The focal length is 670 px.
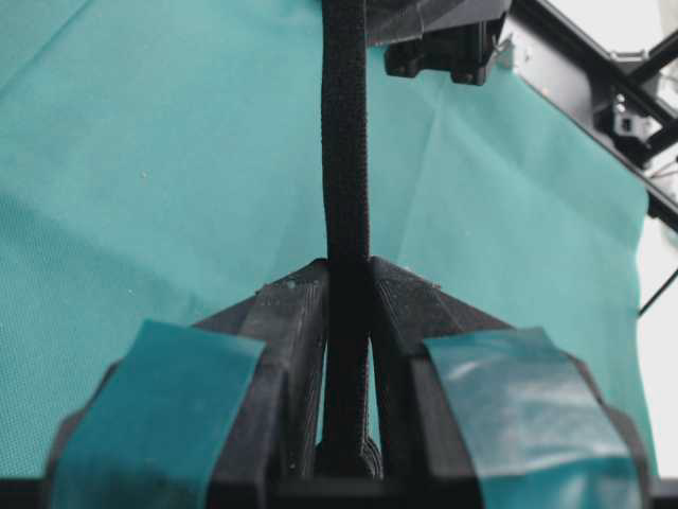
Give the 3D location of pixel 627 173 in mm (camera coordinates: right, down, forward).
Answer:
(336, -86, 754)

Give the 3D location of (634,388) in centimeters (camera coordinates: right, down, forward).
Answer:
(25.3, 11.4, 55.5)

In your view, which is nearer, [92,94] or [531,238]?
[92,94]

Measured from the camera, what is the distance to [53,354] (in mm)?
309

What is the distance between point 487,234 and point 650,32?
74.1cm

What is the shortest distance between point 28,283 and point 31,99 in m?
0.114

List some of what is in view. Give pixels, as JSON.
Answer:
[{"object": "strap", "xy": [346, 139]}]

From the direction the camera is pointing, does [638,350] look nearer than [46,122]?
No

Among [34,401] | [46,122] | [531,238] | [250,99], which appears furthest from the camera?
[531,238]

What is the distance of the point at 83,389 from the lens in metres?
0.309

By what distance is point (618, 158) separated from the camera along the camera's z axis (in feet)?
2.623

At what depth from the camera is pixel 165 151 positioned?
0.405m

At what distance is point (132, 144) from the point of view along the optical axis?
0.394 m

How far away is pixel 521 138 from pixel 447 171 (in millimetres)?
140

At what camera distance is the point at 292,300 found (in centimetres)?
11.6

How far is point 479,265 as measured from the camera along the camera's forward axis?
0.518 m

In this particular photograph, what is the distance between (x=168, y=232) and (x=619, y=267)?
0.455m

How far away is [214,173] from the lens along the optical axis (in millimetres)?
418
